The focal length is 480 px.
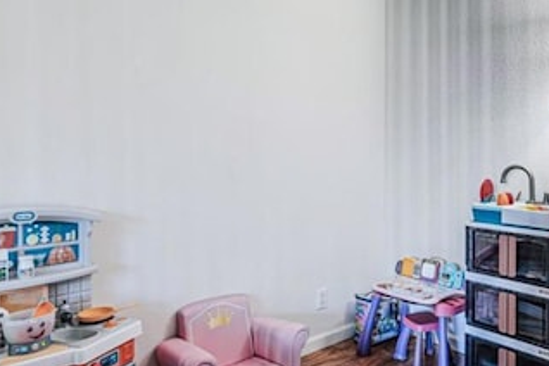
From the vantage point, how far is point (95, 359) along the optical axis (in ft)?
6.69

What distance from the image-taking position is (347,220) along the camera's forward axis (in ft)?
11.0

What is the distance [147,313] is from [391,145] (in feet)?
6.42

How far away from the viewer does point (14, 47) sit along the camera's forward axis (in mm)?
2226

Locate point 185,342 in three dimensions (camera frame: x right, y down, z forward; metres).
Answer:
(-0.41, 0.78, 2.53)

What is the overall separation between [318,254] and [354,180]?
0.59 metres

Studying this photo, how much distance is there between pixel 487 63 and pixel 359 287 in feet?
5.87

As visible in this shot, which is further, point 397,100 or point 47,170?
point 397,100

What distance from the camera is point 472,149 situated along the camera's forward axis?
2.93 meters

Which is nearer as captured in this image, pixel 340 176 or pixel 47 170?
pixel 47 170

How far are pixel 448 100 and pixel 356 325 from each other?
169 cm

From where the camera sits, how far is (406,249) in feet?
11.2

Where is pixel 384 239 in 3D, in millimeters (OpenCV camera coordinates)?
(839, 423, 3550)

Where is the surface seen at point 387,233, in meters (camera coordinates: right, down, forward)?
(0.86, 0.38, 3.54)

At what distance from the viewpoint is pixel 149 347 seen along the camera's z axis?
8.55 feet

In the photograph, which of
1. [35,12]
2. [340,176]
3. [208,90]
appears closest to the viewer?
[35,12]

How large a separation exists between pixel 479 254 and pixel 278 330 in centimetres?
115

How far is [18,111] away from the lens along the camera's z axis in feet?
7.37

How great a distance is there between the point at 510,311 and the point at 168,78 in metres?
2.13

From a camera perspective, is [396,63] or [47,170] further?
[396,63]

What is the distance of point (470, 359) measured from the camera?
2.55 metres

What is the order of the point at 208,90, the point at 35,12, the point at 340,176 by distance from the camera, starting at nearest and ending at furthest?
the point at 35,12 < the point at 208,90 < the point at 340,176

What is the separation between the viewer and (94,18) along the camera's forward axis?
2384 mm
